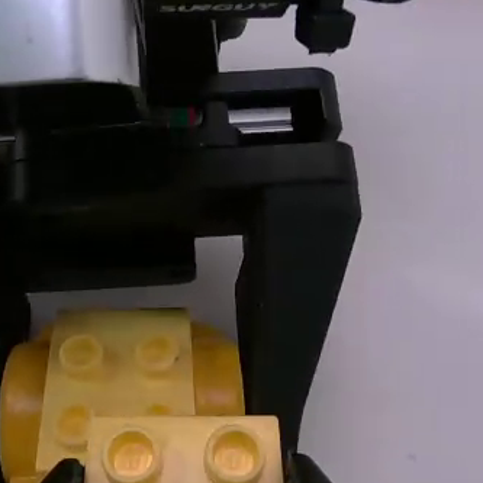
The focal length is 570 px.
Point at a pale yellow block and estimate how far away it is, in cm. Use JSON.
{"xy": [118, 363], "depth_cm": 12.3}
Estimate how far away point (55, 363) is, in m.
0.123
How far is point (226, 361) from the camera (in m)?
0.130
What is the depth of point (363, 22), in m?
0.315
